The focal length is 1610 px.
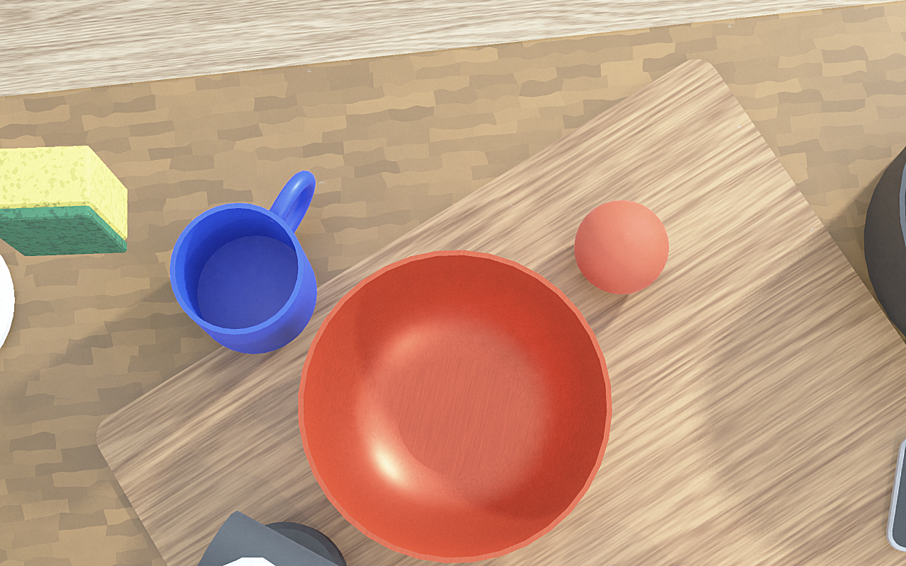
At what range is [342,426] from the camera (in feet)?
3.120

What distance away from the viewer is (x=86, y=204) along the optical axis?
78.5 cm

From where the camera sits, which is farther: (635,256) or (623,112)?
(623,112)

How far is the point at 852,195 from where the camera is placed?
1.001m

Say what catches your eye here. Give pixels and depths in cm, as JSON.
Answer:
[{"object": "sponge", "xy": [61, 202], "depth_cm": 78.4}, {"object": "mug", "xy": [248, 271], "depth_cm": 99.0}]

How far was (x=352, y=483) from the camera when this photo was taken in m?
0.935

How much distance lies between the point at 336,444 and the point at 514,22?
1093 mm

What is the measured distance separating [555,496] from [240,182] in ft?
0.920

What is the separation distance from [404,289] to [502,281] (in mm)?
58

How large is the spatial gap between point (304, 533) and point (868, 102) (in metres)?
0.442

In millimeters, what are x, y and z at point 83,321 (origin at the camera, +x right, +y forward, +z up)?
(-229, 993, -24)

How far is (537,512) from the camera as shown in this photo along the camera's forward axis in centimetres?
92.7

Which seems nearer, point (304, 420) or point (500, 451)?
point (304, 420)

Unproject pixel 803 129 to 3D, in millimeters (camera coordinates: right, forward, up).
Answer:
(221, 1009, 97)

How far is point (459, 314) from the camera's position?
97.1 centimetres

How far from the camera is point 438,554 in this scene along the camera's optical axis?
2.949 ft

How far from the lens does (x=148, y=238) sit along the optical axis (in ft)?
3.287

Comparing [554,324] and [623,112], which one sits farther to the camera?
[623,112]
